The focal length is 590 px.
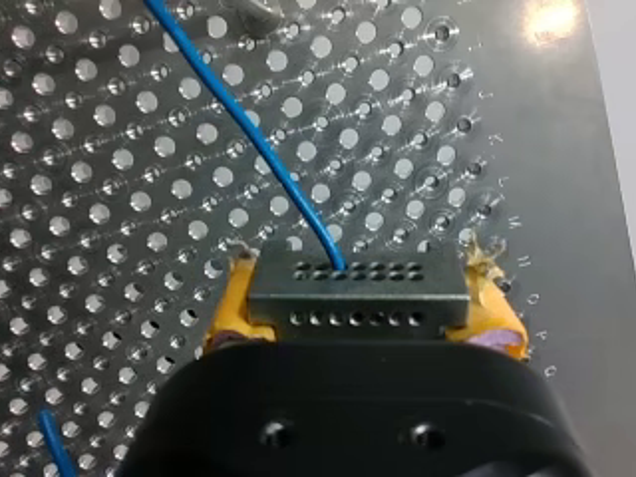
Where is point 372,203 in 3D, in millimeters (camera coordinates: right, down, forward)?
(25, -16, 274)

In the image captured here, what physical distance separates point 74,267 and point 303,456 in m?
0.25

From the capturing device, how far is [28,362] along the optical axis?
0.31 metres

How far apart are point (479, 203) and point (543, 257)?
0.04 metres

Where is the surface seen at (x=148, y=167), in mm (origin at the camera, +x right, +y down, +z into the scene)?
(-77, -32, 276)

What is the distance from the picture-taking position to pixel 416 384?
0.08 metres

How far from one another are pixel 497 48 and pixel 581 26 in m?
0.04

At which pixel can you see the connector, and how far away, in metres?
(354, 293), 0.120 metres

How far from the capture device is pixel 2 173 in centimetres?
28.0

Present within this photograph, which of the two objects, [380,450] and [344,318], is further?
[344,318]

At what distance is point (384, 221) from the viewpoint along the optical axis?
27.6 centimetres

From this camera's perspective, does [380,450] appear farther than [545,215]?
No

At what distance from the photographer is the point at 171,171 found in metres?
0.28

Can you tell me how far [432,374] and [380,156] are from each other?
0.19m

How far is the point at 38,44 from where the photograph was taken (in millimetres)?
264

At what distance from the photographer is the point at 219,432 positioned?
0.08m

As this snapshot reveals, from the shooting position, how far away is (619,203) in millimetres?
267

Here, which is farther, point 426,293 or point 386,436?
point 426,293
